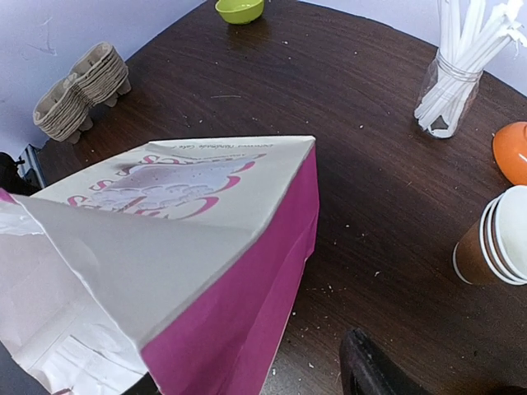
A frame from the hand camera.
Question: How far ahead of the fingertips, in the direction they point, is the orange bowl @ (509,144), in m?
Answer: 0.232 m.

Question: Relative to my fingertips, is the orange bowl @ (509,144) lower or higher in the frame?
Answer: Higher.

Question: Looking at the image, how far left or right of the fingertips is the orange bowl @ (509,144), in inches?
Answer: 13.5 in to the right.

